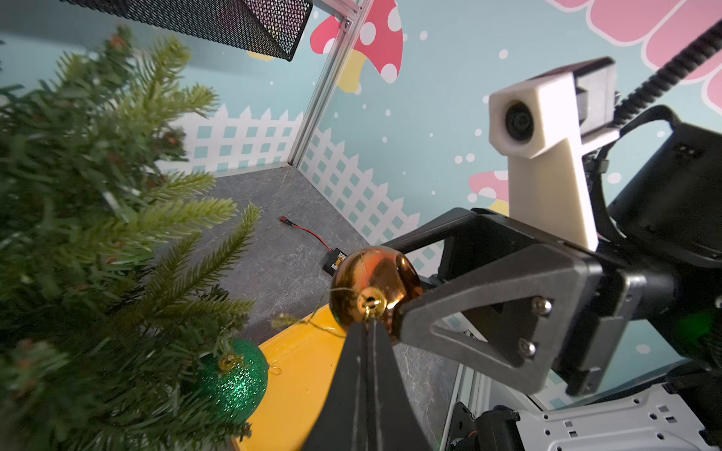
- gripper lateral delta to the orange-gold ball near (374, 284): right 0.5 cm
- end effector line-up move for the glittery green ball near (237, 387): left 8.5 cm and down 8.1 cm
- the glittery green ball near (237, 387) approach depth from the gripper tips: 4.0 cm
